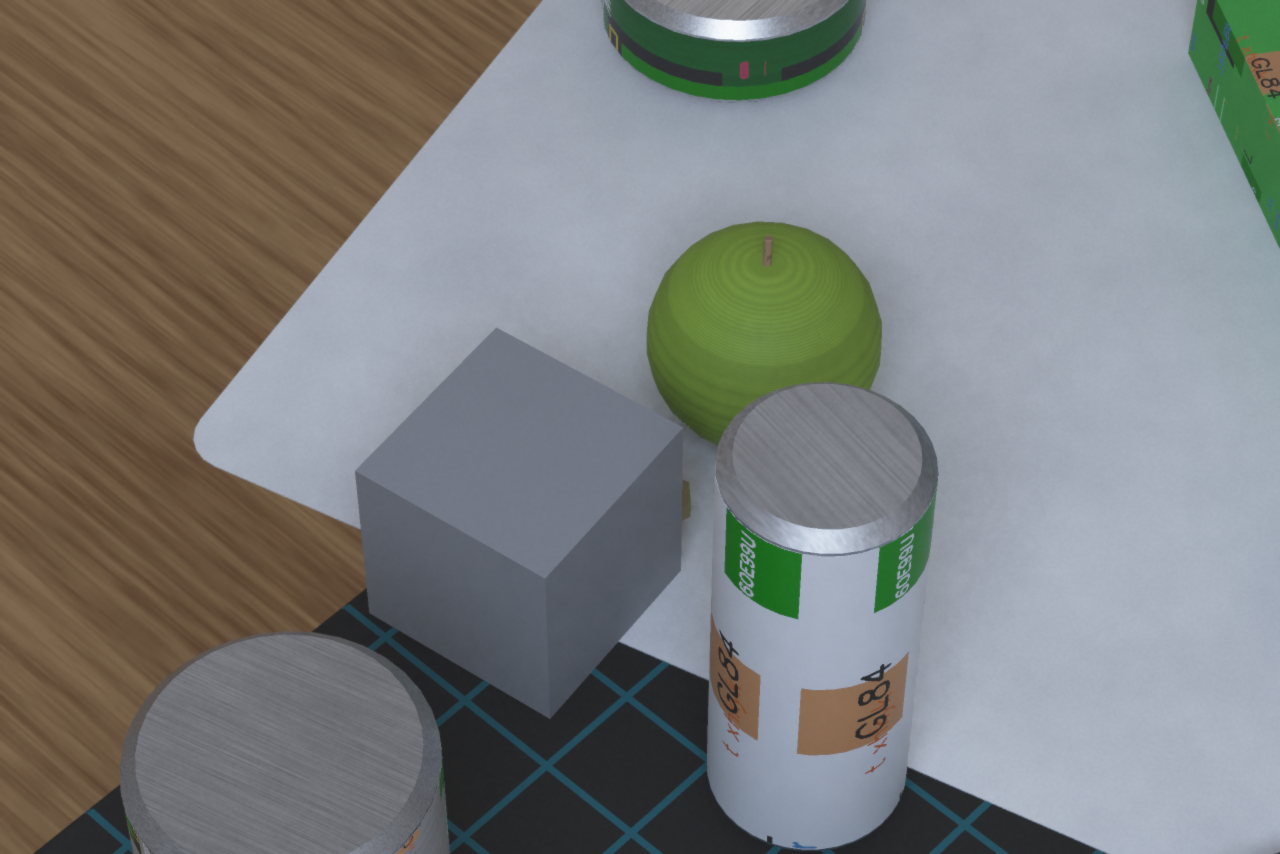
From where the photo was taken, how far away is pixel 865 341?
0.934 meters

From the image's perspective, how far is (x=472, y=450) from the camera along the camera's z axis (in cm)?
88.6

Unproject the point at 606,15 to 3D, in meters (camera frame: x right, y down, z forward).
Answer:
(-0.011, -0.131, 1.068)

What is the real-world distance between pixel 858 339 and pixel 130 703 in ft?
3.254

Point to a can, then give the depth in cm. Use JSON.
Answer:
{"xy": [817, 611], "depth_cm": 79.4}

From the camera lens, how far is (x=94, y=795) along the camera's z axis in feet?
5.927

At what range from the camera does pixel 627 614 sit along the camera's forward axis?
3.015 feet

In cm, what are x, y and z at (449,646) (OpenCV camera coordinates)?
(-5.2, 6.0, 91.3)

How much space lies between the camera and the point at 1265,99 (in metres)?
1.008

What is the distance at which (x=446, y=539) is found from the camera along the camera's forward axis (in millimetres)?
876

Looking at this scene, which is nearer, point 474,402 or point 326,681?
point 326,681

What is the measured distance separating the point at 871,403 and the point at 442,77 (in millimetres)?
1395

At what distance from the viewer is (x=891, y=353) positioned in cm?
99.1

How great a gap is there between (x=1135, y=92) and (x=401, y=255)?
0.790ft

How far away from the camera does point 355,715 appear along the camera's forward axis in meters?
0.773

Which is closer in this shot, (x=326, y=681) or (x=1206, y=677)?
(x=326, y=681)

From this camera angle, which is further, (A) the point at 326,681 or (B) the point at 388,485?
(B) the point at 388,485

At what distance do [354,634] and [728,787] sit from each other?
4.78 inches
